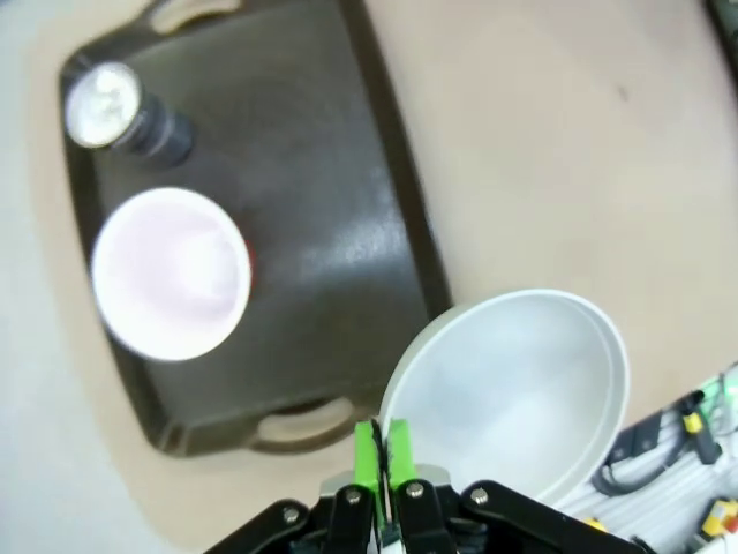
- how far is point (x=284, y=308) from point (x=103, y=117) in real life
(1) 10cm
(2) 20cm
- 2
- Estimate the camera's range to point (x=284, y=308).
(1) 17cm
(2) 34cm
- 2
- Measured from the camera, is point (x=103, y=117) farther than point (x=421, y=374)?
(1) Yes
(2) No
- 1
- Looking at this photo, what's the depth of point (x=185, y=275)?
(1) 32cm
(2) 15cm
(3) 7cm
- 1
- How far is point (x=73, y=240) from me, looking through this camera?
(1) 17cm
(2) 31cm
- 2
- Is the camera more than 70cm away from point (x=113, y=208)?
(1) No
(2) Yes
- 1
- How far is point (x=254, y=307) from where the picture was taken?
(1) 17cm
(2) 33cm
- 2
